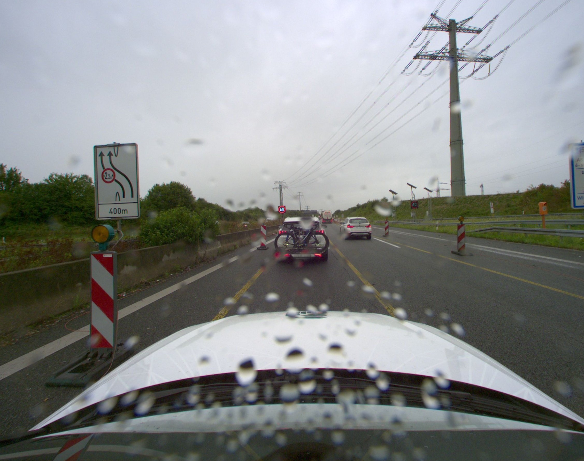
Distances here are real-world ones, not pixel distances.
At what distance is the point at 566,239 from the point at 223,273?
50.6 feet

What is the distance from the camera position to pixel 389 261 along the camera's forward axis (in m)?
8.32

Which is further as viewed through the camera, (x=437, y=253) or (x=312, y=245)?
(x=437, y=253)

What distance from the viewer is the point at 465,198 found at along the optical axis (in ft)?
190

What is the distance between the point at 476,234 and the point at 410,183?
20.9 metres

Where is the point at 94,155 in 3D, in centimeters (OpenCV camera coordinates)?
(-529, -201, 685)

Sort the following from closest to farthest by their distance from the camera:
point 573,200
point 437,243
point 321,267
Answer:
point 321,267 → point 437,243 → point 573,200

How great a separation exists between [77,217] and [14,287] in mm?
58852

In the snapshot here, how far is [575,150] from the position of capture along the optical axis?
15024mm

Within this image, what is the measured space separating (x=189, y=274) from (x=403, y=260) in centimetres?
683

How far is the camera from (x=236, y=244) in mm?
12817

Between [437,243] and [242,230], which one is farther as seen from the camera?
[242,230]

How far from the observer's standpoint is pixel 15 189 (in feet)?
161

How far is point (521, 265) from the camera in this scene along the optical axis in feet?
23.5

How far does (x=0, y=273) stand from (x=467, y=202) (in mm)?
69750

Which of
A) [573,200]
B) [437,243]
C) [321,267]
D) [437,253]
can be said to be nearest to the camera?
[321,267]

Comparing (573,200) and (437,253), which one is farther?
(573,200)

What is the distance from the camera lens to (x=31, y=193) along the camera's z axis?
44886 millimetres

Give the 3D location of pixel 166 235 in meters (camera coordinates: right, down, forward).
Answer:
(-3.76, 0.13, 7.75)

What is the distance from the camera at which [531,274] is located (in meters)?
6.04

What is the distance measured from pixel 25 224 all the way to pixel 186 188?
3216 cm

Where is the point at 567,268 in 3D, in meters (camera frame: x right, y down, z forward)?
(7.56, 1.02, 6.62)

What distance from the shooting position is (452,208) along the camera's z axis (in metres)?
57.7
